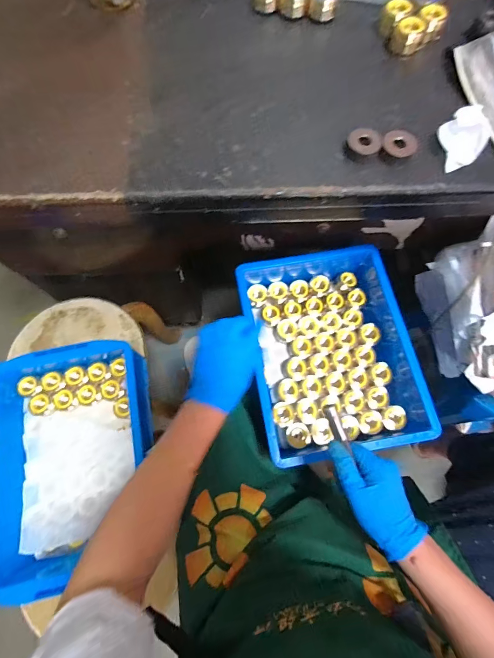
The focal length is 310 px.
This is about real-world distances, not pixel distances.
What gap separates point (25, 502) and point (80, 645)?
15.85 inches

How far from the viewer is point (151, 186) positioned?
1.221 ft

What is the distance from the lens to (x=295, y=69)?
0.447 m

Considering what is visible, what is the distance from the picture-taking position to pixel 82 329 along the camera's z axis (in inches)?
26.01

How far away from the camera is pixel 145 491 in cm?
32.6

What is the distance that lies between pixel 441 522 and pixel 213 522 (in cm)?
32.6

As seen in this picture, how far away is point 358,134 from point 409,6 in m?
0.231

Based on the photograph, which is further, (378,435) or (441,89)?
(378,435)

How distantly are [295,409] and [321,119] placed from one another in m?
0.435

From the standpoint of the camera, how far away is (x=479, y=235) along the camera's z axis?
52.6 cm

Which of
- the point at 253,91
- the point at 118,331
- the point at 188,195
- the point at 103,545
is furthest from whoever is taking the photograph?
the point at 118,331

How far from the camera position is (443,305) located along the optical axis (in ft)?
1.802

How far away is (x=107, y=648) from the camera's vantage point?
0.215 m

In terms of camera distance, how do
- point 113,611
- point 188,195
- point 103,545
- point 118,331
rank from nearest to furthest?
point 113,611, point 103,545, point 188,195, point 118,331

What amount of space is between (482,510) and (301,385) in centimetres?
29.8

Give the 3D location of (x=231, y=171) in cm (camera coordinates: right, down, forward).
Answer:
(-1.9, -19.3, 38.2)

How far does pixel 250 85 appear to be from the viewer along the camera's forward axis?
423 millimetres

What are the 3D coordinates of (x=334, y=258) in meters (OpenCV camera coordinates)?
(0.176, -0.143, 0.628)

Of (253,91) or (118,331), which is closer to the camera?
(253,91)

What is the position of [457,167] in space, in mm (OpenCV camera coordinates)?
(253, -194, 373)

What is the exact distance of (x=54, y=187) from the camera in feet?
1.233

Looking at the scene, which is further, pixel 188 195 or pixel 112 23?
pixel 112 23

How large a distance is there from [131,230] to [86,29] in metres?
0.345
